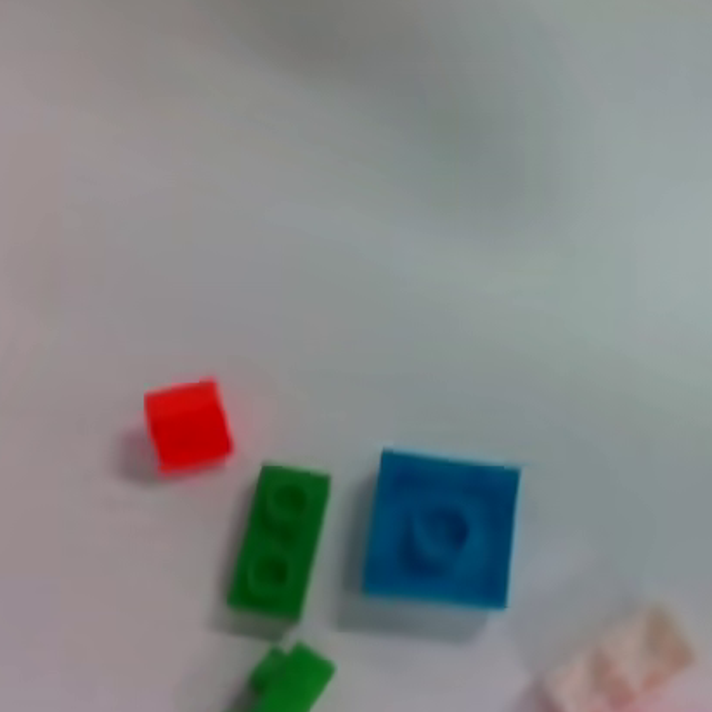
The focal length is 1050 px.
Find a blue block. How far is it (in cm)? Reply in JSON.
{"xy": [444, 513], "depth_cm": 23.5}
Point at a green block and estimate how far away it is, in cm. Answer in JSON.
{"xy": [290, 496], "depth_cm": 23.2}
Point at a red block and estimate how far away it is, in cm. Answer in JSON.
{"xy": [186, 418], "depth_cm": 22.9}
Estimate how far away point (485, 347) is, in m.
0.259
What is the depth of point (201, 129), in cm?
26.8
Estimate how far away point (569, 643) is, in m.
0.238
